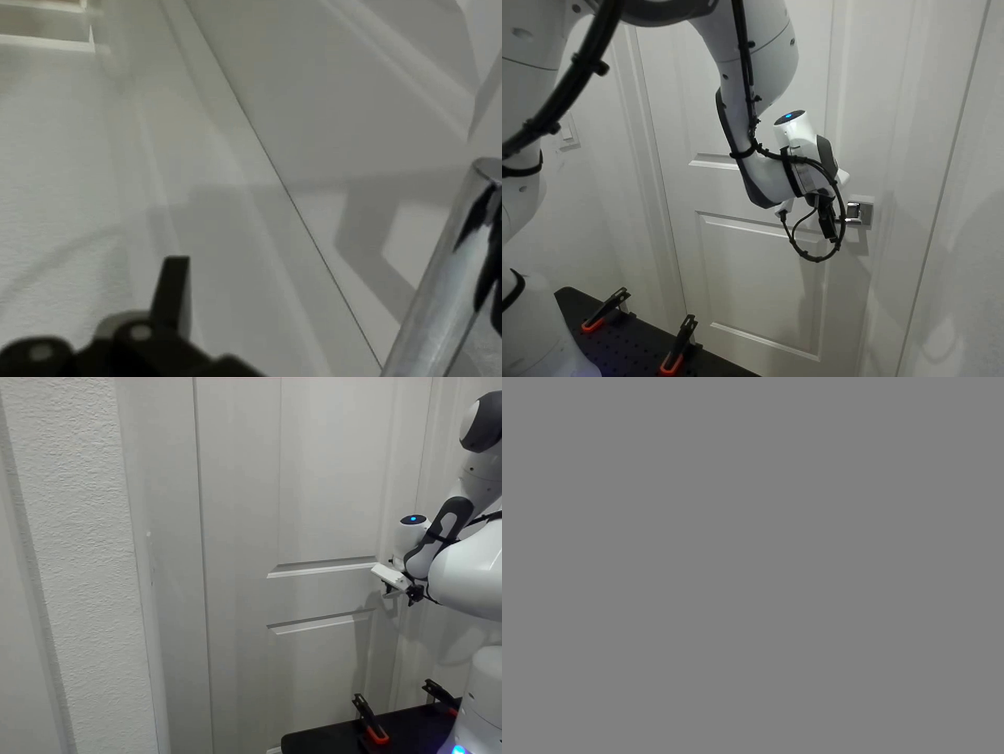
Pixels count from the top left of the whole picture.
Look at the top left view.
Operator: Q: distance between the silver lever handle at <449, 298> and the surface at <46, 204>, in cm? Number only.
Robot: 48.2
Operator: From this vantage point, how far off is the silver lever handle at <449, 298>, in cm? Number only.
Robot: 17.3
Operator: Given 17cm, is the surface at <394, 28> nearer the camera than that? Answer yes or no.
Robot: no
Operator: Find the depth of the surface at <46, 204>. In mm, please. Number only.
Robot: 570
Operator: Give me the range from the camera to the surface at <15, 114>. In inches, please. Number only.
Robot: 27.3
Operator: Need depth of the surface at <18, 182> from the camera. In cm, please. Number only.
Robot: 58.8
